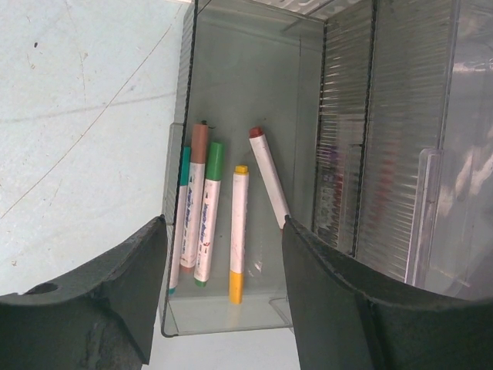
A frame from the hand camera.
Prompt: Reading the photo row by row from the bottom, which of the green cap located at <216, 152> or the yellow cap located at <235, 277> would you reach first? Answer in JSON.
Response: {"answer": "the yellow cap"}

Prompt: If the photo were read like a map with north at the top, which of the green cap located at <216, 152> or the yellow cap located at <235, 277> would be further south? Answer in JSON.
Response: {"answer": "the yellow cap"}

